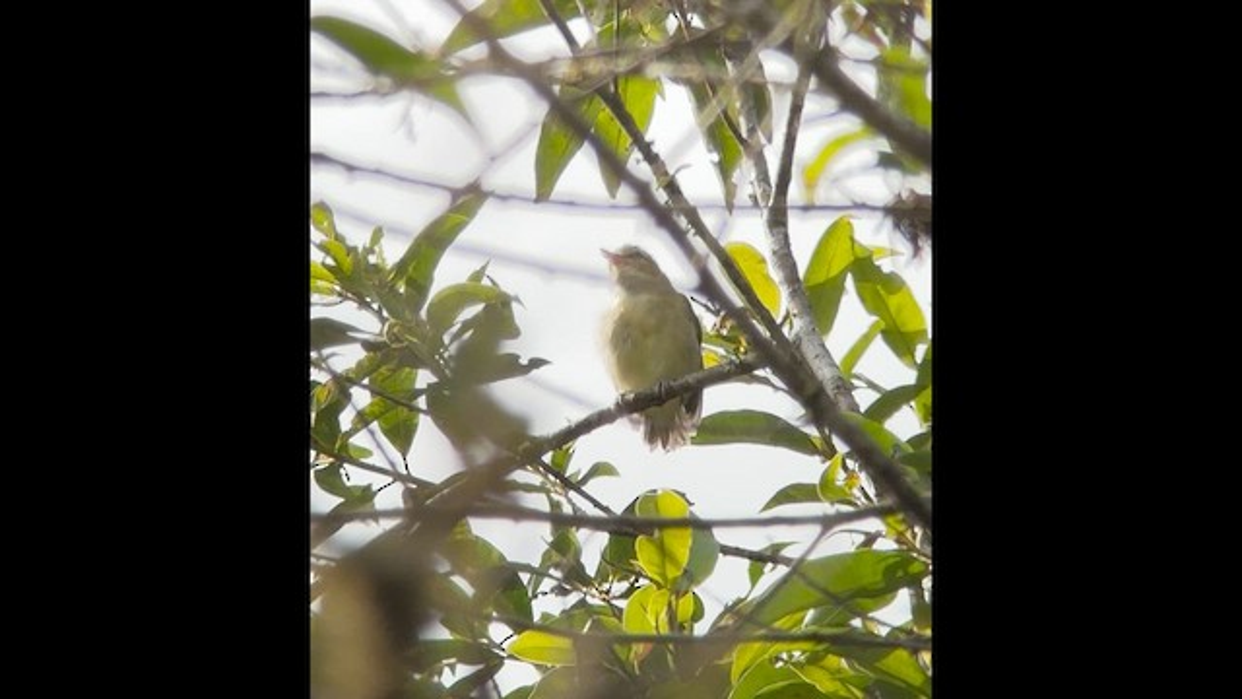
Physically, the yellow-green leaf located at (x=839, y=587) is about 97 millimeters in length.
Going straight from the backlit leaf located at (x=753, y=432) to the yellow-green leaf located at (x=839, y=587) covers 107 millimeters.
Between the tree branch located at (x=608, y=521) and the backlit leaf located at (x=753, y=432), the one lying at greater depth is the backlit leaf.
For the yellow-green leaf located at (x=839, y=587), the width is 33 millimeters.
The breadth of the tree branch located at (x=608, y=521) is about 8 millimeters.
